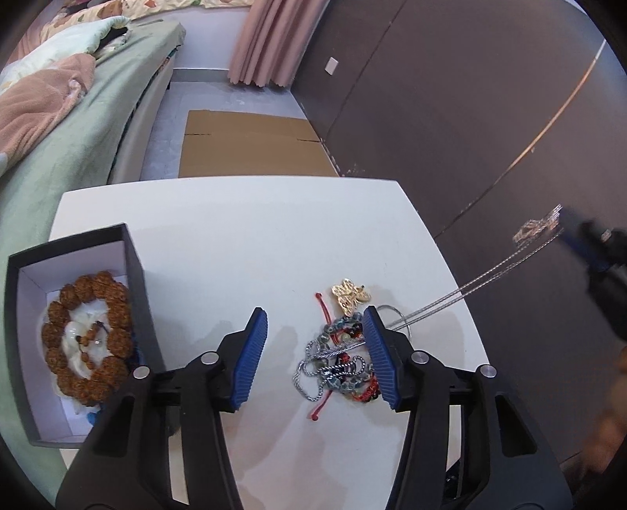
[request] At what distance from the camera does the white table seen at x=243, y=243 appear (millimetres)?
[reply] 201
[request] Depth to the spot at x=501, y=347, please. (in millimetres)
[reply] 469
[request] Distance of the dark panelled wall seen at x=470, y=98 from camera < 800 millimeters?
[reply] Yep
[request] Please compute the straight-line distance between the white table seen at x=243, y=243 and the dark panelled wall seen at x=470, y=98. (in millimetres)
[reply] 720
